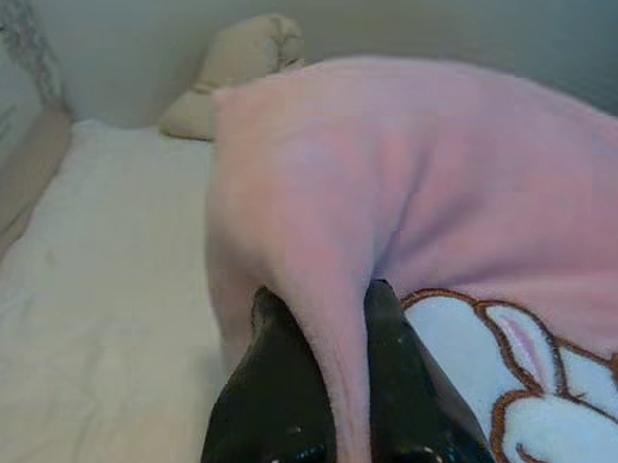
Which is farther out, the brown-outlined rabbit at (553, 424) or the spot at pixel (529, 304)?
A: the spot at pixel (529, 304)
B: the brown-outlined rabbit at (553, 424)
A
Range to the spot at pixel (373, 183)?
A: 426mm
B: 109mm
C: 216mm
B
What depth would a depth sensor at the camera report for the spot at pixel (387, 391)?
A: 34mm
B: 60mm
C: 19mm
B
